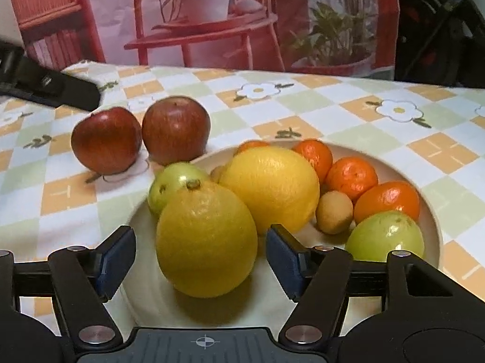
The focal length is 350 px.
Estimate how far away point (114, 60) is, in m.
0.948
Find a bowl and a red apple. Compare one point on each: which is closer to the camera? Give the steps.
Bowl: pixel (257, 301), depth ≈ 18.3 cm
Red apple: pixel (176, 125), depth ≈ 29.1 cm
Compare the depths: 18.3 < 29.1
Closer: bowl
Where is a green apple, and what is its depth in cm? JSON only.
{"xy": [385, 231], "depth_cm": 13.2}
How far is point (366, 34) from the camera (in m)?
1.090
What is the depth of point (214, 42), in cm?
99.4
